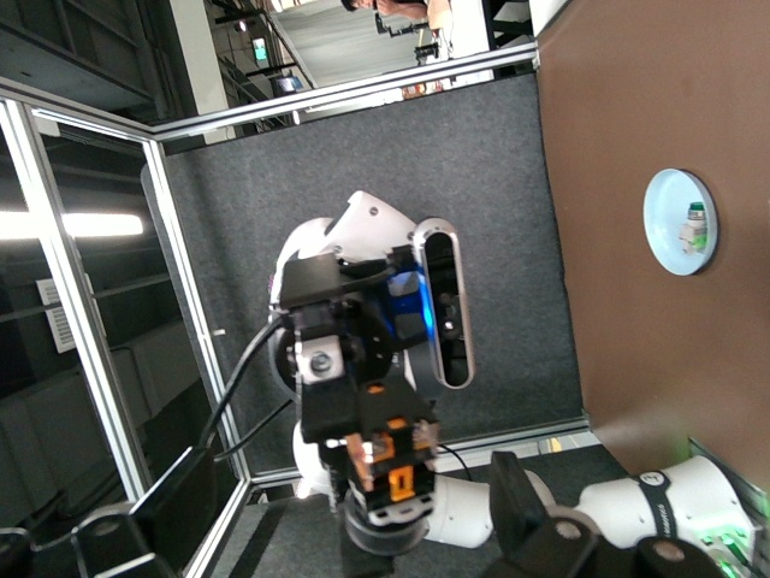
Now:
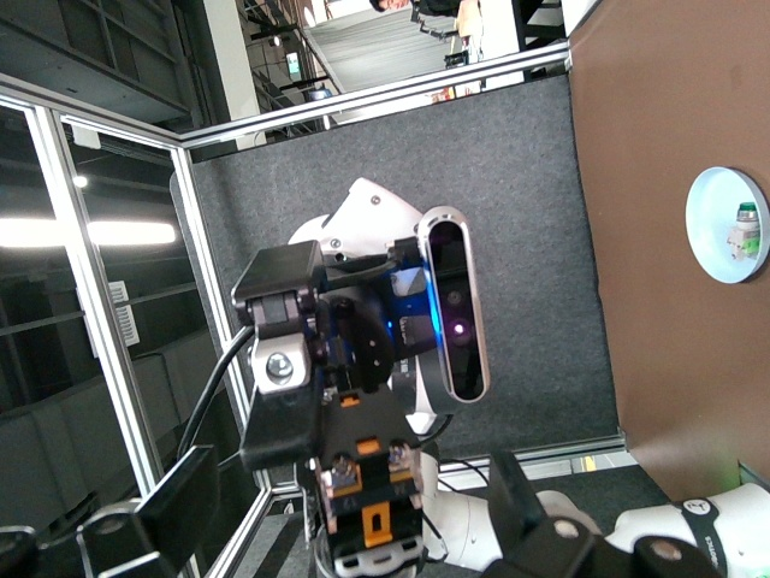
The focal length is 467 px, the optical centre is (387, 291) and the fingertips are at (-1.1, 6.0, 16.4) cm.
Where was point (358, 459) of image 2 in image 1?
[390, 433]
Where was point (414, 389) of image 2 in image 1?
[405, 378]
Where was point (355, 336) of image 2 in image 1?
[362, 333]
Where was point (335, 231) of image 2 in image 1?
[337, 239]
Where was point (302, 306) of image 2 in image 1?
[334, 312]
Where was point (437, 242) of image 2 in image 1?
[431, 250]
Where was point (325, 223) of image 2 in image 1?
[327, 231]
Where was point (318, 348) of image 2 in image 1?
[347, 346]
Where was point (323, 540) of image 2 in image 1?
[353, 500]
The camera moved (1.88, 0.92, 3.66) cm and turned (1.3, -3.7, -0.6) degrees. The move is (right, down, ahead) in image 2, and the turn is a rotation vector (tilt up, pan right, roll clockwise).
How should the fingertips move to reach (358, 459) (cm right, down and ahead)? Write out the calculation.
Match in image 1: (390, 433)
Lens distortion: small
With the camera's turn undone = (390, 433) rotated by (-1.3, 3.7, 0.6) degrees = (419, 445)
Parallax in x = 419 − 358 = 61 px
Pixels from centre = 419 − 387 = 32 px
Depth = (focal length × move right − pixels from centre × move ahead) / parallax = (467 × 1.88 − 32 × 3.66) / 61 = (877.96 − 117.12) / 61 = 760.84 / 61 = 12.5 cm
Right of the camera = (x − centre x) × depth / focal length = (358 − 387) × 12.5 / 467 = -0.8 cm
Down from the camera = (y − centre y) × depth / focal length = (459 − 291) × 12.5 / 467 = 4.5 cm
From the fingertips = (right, down, depth) − fingertips = (-0.8, 4.5, 12.5) − (-1.1, 6.0, 16.4) = (0.3, -1.5, -3.9) cm
Between the fingers? no
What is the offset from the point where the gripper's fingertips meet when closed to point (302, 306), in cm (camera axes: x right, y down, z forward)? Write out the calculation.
Match in image 1: (334, 312)
Lens distortion: small
With the camera's turn undone = (334, 312) rotated by (-1.3, 3.7, 0.6) degrees = (364, 322)
Parallax in x = 364 − 302 = 62 px
Pixels from centre = 364 − 387 = -23 px
Depth = (focal length × move right − pixels from centre × move ahead) / parallax = (467 × 1.88 − (-23) × 3.66) / 62 = (877.96 − (-84.18)) / 62 = 962.14 / 62 = 15.5 cm
Right of the camera = (x − centre x) × depth / focal length = (302 − 387) × 15.5 / 467 = -2.8 cm
Down from the camera = (y − centre y) × depth / focal length = (306 − 291) × 15.5 / 467 = 0.5 cm
From the fingertips = (right, down, depth) − fingertips = (-2.8, 0.5, 15.5) − (-1.1, 6.0, 16.4) = (-1.7, -5.5, -0.9) cm
Between the fingers? no
